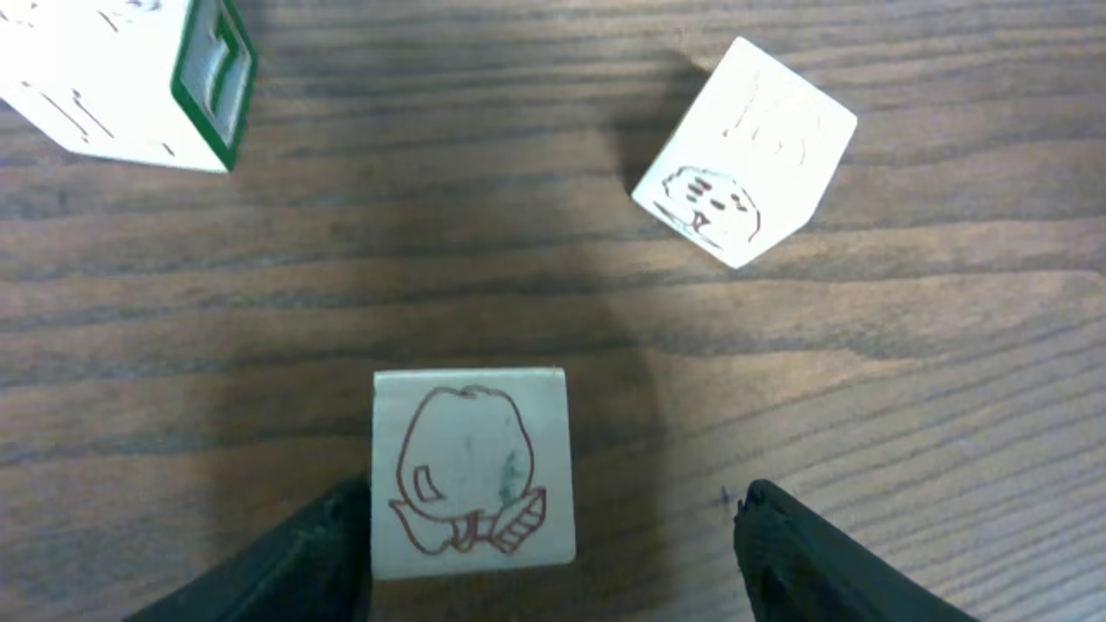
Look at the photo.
Suppose a sheet of paper hides the photo's left half. Would most of the green-sided block seen at [139, 78] be hidden? Format: JSON
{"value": "yes"}
Horizontally speaking, is the tilted pale block seen at [743, 152] between the green-sided block seen at [139, 78] and the right edge of the image? Format: JSON
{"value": "yes"}
A scanner reads this picture one horizontal line at a time, beginning with the top line. Which of the red line drawing seen at [470, 467] or the green-sided block seen at [139, 78] does it reach first? Format: JSON
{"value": "the green-sided block"}
In standard image coordinates, is the x value of the tilted pale block seen at [743, 152] greater than half the image width? Format: JSON
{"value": "yes"}
